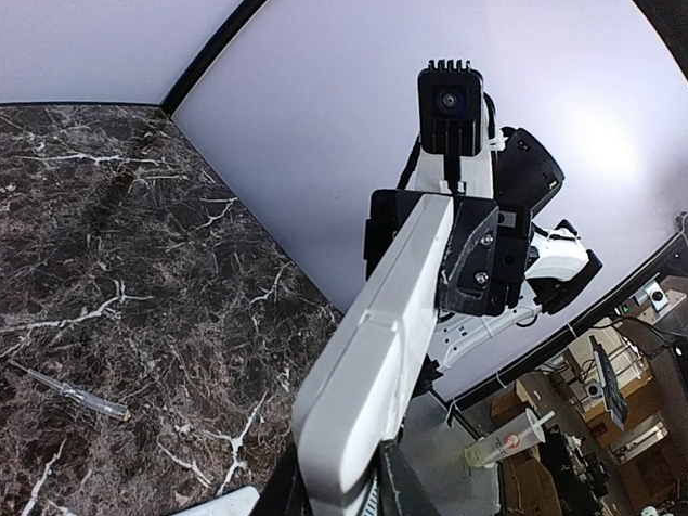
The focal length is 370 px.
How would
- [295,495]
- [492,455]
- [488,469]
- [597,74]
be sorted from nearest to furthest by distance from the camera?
1. [295,495]
2. [597,74]
3. [492,455]
4. [488,469]

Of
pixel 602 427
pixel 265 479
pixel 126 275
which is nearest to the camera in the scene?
pixel 265 479

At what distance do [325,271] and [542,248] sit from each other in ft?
1.693

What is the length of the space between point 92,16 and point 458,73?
590 millimetres

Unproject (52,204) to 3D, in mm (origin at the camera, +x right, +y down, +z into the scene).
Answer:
(-370, -69, 368)

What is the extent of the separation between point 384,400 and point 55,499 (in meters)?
0.313

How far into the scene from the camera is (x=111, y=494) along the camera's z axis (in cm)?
23.5

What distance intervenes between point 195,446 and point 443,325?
1.315ft

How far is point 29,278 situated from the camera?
294 mm

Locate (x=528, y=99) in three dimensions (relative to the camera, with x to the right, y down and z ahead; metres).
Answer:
(0.361, -0.309, 0.622)

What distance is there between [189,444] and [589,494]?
3483mm

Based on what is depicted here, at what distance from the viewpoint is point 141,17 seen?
19.59 inches

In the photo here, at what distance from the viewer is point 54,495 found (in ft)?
0.639

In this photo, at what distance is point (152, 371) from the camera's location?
0.359 m

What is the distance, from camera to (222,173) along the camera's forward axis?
82.5 centimetres

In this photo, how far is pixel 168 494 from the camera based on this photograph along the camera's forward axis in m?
0.277

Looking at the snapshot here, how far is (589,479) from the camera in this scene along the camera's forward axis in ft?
8.633

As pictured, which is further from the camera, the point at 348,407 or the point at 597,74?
the point at 597,74

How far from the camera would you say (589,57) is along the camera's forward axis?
55.8cm

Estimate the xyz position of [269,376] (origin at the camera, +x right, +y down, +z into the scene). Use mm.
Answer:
(-104, 166, 497)

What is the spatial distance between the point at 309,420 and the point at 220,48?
2.901ft

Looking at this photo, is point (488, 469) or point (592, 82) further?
point (488, 469)

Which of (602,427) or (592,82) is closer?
(592,82)
